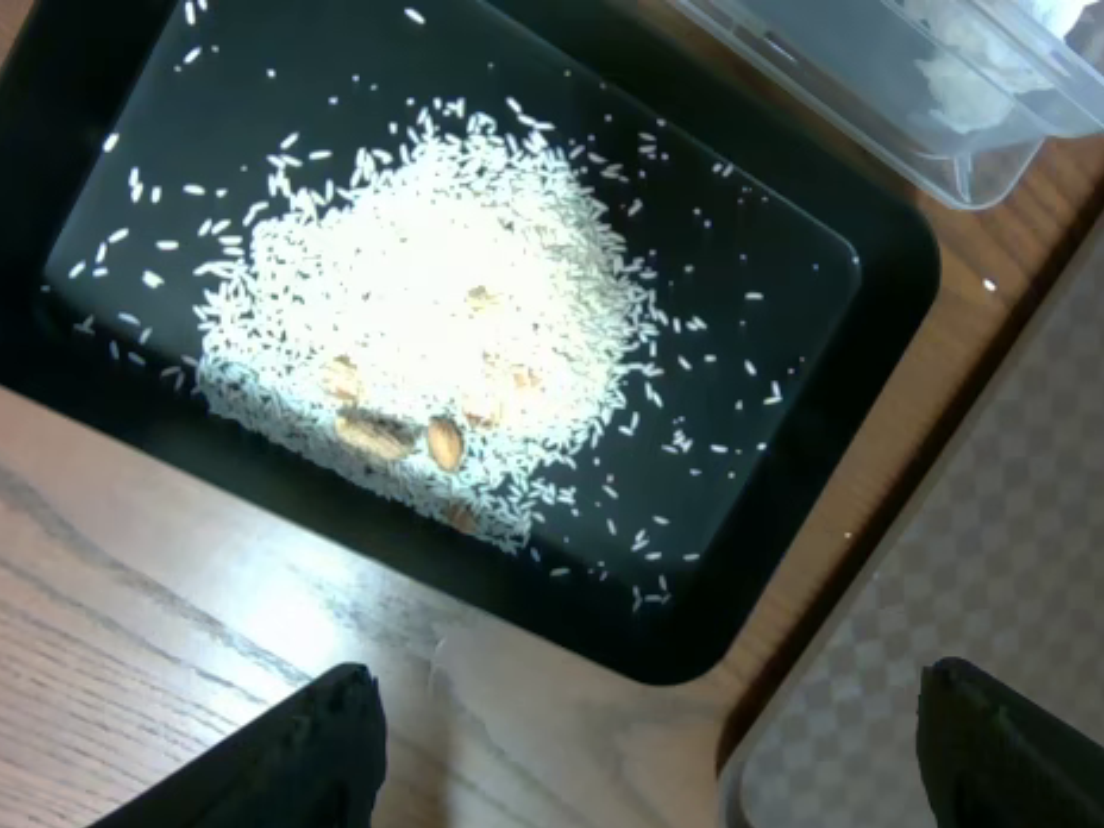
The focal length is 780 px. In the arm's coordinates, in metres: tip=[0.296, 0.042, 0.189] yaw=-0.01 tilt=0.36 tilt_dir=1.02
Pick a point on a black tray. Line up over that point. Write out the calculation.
Black tray: at (841, 265)
Going straight down, the gripper lands at: (539, 444)
Gap right in the image: about 0.114 m
Gap up in the image: about 0.067 m
Image right, in the arm's axes = (cos(yaw), sin(yaw)) = (cos(-0.01), sin(-0.01)) = (1.000, -0.010)
Image up, in the arm's axes = (-sin(yaw), cos(yaw)) = (0.010, 1.000)
Move = gap right * image right + gap up * image up = 0.114 * (1.000, -0.010) + 0.067 * (0.010, 1.000) = (0.115, 0.066) m
Goal = tip + move = (0.296, 0.042) + (0.115, 0.066) = (0.411, 0.108) m
Length of the move = sqrt(0.115^2 + 0.066^2) = 0.133 m
Already lined up (within 0.02 m)? 0.133 >= 0.02, so no
